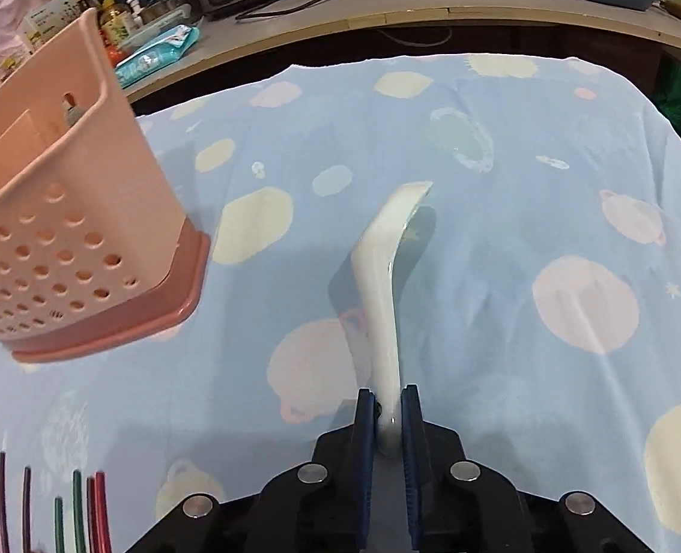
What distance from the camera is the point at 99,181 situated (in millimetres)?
116

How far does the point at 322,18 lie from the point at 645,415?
493mm

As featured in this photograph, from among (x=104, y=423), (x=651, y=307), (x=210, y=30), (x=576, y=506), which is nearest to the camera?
(x=576, y=506)

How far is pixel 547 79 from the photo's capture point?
0.239 metres

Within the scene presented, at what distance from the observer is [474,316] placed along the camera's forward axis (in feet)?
0.445

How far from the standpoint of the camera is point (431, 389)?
4.84 inches

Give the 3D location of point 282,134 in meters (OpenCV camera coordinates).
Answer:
(-0.043, -0.100, 0.249)

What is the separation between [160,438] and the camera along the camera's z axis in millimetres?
136

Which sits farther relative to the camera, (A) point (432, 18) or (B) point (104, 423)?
(A) point (432, 18)

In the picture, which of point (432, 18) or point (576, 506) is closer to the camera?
point (576, 506)

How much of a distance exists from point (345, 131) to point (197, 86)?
0.346m

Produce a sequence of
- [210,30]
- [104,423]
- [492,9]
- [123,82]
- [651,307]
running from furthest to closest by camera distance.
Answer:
[210,30] > [123,82] > [492,9] > [104,423] > [651,307]

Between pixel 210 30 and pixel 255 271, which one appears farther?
pixel 210 30

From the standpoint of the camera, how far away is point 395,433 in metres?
0.111

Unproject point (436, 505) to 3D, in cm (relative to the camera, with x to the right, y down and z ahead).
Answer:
(1.9, 4.8, 6.5)

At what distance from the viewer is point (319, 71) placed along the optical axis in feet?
1.019

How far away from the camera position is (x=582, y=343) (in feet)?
0.382

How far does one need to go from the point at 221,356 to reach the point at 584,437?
14.6 centimetres

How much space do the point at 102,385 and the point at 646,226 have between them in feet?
0.953

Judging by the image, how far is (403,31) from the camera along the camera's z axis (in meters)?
0.403

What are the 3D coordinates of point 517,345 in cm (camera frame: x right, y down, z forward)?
(6.5, 2.5, 12.4)

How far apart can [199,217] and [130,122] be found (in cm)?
8.6

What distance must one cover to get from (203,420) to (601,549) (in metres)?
0.142
